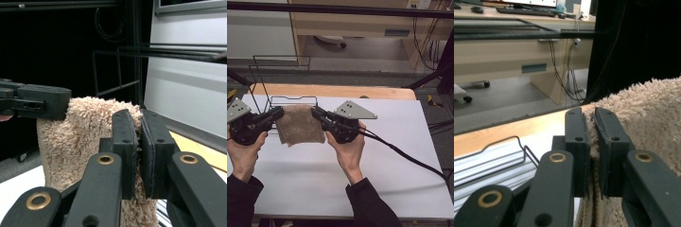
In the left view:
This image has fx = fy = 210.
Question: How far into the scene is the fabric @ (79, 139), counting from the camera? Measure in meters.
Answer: 0.17

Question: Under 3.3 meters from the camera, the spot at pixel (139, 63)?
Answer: Yes.

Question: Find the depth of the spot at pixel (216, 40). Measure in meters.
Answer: 1.28

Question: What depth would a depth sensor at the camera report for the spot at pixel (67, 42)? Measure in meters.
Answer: 1.33

